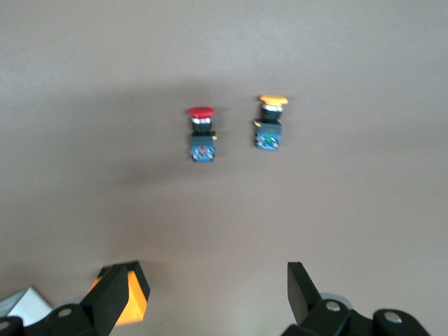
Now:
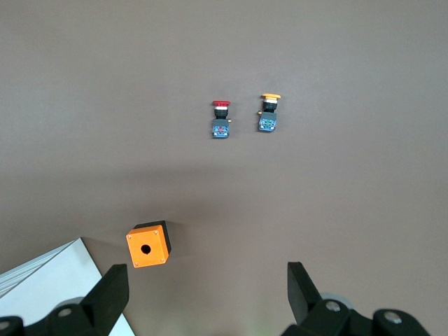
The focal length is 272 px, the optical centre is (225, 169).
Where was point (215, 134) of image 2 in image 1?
[196, 157]
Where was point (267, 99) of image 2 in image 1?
[267, 105]
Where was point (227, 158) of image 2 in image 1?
[213, 182]
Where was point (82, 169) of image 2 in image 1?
[17, 205]
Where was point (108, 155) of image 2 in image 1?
[49, 187]
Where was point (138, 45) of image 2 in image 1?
[65, 24]
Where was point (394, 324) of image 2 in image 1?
on the gripper
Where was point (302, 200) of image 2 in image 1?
[310, 227]
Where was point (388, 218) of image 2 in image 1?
[414, 240]
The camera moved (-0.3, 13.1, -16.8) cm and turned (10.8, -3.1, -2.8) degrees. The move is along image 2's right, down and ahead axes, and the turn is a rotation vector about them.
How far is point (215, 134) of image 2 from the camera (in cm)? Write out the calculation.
Same point in image 1: (196, 157)
Lens distortion: small
With the camera's turn undone = (196, 157) rotated by (-10.8, 3.1, 2.8) degrees = (210, 207)
Shift in y = 207 - 134 = 73 px
Pixels from centre = 207 - 169 = 38 px
Depth = (focal length × move down - pixels from centre × move ahead) / shift = (272 × 13.1 - 38 × (-16.8)) / 73 = (3563.2 - (-638.4)) / 73 = 4201.6 / 73 = 57.6 cm
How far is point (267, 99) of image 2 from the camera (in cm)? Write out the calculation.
Same point in image 1: (267, 105)
Lens distortion: small
With the camera's turn undone = (267, 105) rotated by (-10.8, 3.1, 2.8) degrees = (283, 159)
Shift in y = 159 - 99 = 60 px
Pixels from centre = 159 - 169 = -10 px
Depth = (focal length × move down - pixels from centre × move ahead) / shift = (272 × 13.1 - (-10) × (-16.8)) / 60 = (3563.2 - 168) / 60 = 3395.2 / 60 = 56.6 cm
